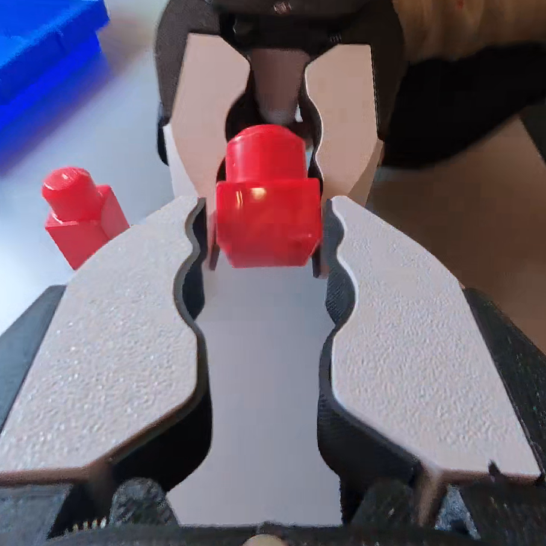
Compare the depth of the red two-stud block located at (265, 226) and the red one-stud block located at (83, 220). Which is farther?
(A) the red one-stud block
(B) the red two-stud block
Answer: (A)
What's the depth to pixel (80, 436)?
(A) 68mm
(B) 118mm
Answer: (A)
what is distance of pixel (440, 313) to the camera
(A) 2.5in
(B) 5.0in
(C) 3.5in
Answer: (C)
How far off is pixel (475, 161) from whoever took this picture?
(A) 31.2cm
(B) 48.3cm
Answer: (A)
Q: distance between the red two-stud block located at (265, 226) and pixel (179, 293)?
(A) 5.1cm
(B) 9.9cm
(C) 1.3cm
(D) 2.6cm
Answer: (A)
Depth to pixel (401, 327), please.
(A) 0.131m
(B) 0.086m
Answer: (B)
